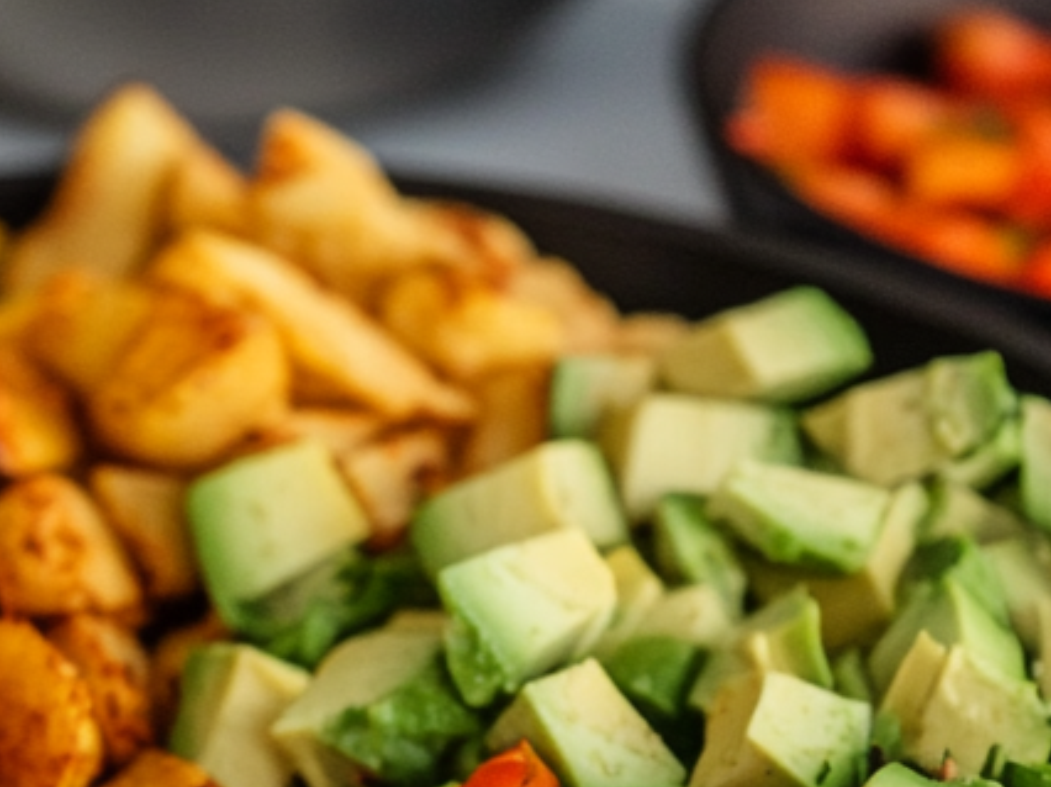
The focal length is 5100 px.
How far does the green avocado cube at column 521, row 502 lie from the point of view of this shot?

0.656 m

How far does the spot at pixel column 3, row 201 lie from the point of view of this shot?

0.737 m

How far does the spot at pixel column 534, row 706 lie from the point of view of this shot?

0.623 m

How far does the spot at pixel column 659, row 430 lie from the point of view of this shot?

0.667 m

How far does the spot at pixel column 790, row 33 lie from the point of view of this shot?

0.820 m

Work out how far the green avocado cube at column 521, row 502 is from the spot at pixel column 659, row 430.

0.024 m

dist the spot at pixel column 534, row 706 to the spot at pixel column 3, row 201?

0.152 m

